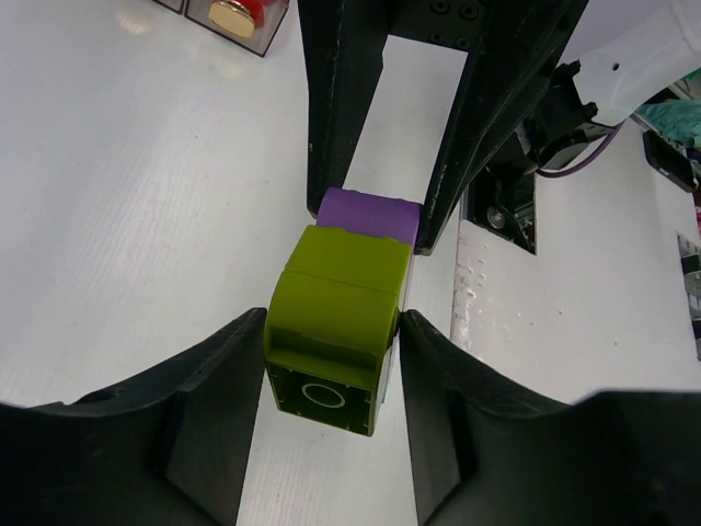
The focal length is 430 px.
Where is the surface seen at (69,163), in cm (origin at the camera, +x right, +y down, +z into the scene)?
(-19.8, -7.6, 30.3)

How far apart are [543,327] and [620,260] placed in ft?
0.79

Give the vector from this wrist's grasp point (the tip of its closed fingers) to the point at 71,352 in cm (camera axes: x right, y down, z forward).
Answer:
(-17.0, 3.6, 12.2)

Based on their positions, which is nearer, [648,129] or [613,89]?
[613,89]

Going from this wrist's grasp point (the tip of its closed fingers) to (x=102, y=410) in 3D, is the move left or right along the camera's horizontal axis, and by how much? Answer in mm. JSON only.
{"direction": "left", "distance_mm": 30}

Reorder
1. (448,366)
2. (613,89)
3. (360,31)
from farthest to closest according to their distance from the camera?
(613,89), (360,31), (448,366)

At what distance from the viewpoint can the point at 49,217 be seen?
0.942ft

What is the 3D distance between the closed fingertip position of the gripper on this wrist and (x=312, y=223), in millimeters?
250

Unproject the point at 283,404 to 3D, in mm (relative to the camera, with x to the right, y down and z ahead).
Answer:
(-19, 41, 131)

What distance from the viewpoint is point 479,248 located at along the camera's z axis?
0.49 meters

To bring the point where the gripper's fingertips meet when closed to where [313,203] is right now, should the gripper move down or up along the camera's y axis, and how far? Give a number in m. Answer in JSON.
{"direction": "up", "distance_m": 0.038}

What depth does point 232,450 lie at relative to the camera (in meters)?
0.10

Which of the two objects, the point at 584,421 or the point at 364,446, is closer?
the point at 584,421

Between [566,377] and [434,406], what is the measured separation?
498mm

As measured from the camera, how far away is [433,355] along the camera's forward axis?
0.327 feet

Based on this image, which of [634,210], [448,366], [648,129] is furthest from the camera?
[648,129]

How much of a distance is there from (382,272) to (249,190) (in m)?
0.28

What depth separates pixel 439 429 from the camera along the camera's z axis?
7.7 centimetres

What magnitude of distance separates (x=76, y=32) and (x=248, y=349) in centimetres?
35.1

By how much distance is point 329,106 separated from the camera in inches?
4.84

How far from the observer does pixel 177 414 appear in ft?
0.23

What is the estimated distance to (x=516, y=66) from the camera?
105 millimetres

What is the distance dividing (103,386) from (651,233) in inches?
32.28

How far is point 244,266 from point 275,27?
0.733 ft

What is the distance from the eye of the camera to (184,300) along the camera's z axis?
1.035 feet

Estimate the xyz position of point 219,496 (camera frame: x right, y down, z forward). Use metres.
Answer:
(-0.028, 0.050, 0.093)

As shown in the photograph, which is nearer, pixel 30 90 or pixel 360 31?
pixel 360 31
